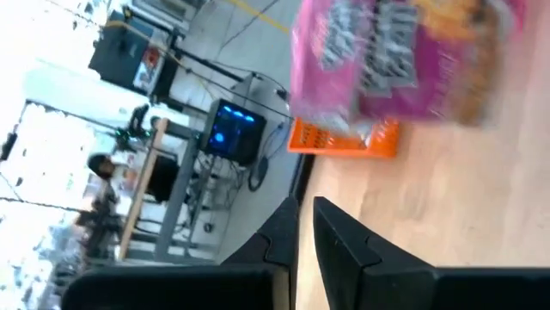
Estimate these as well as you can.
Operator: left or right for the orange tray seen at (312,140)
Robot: right
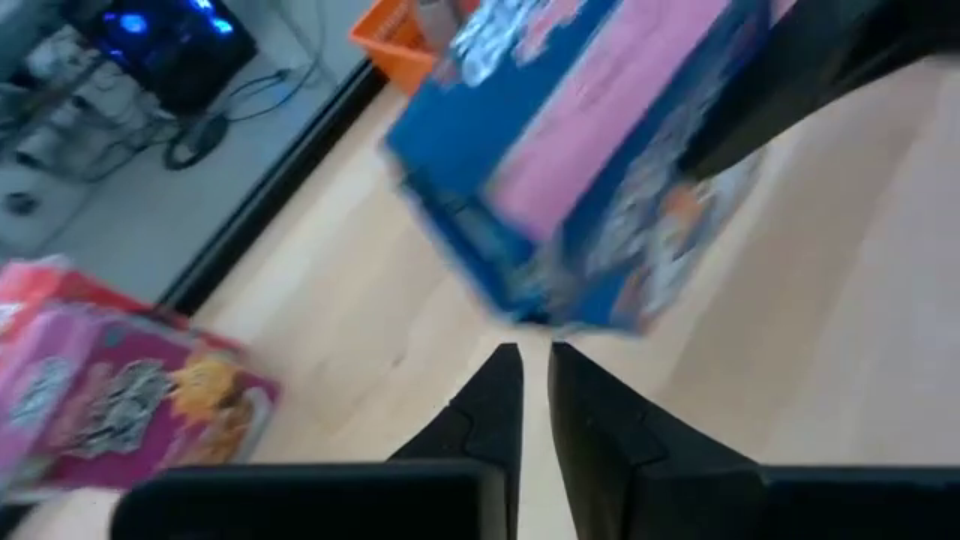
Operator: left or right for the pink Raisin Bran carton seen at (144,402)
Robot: left
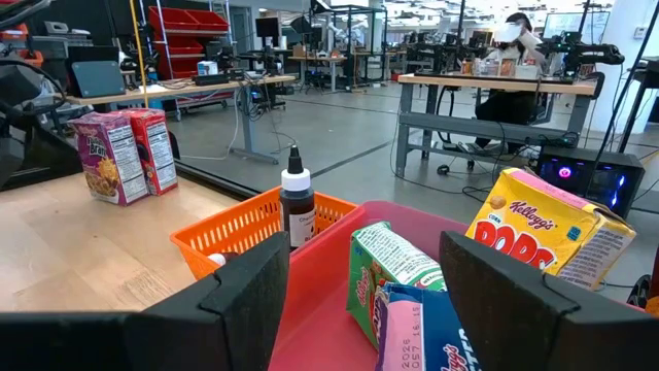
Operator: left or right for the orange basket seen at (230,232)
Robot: left
